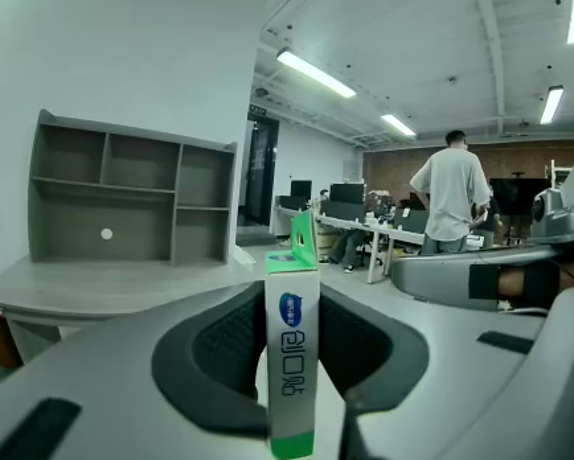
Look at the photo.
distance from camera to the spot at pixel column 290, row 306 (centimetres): 9
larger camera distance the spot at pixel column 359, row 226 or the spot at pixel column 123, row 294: spot at pixel column 359, row 226
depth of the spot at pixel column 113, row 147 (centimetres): 62
